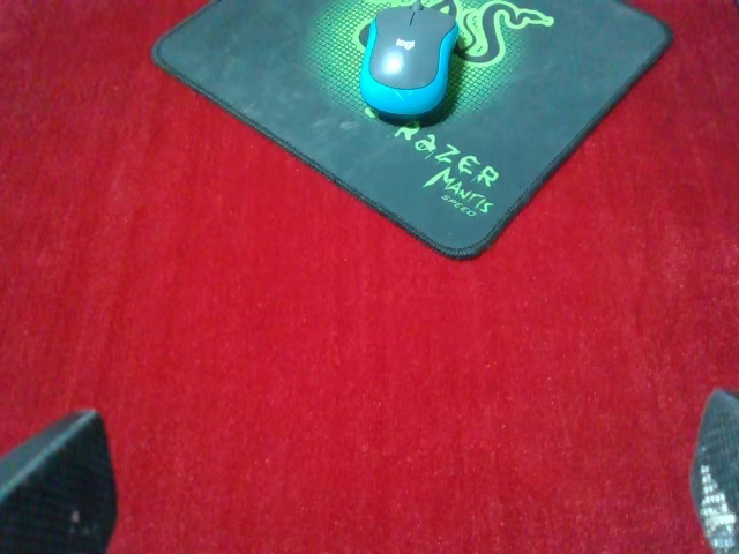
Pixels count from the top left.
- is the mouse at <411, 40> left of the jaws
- No.
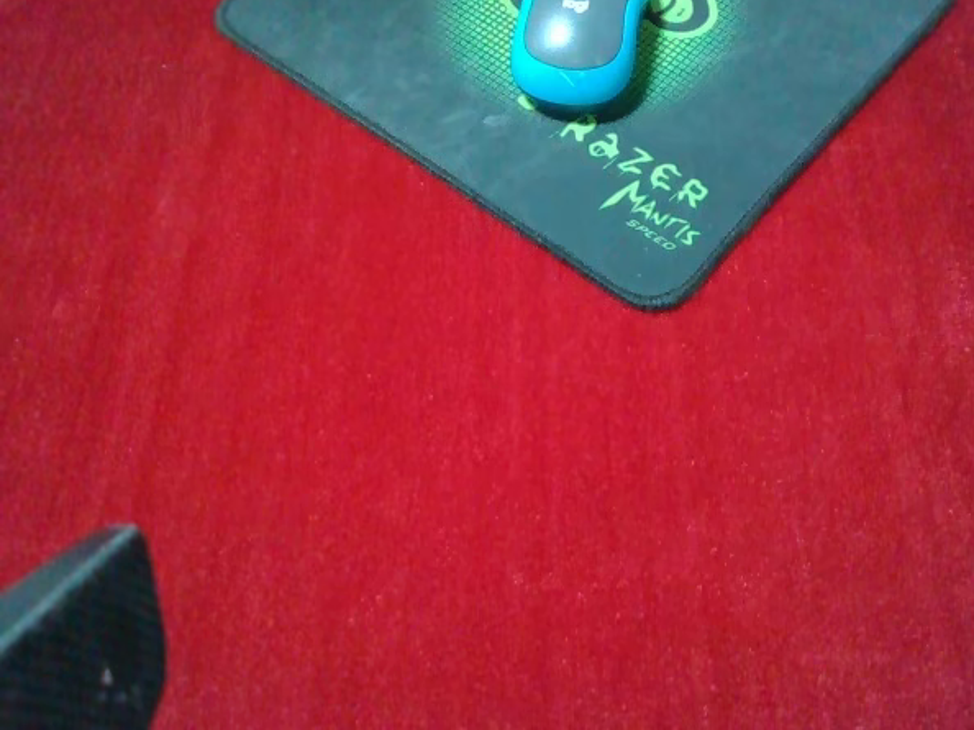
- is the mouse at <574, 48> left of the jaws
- No.
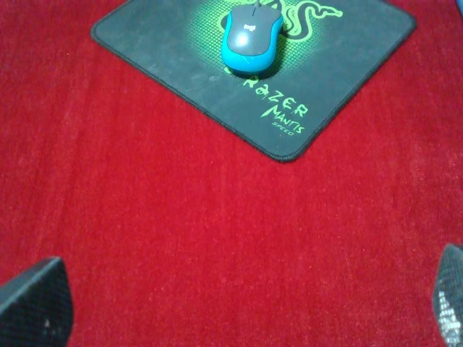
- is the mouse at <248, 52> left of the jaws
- No.
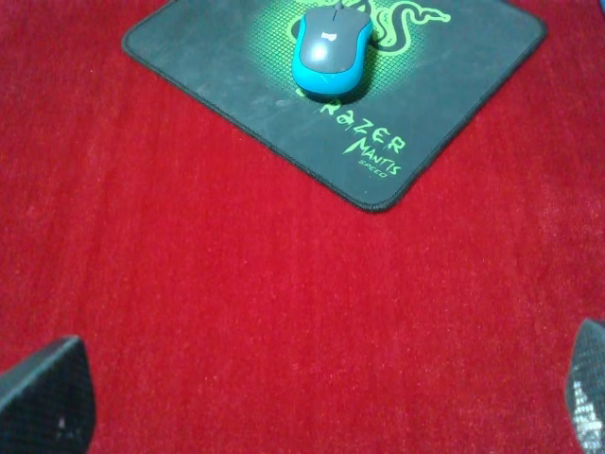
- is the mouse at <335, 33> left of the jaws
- No.
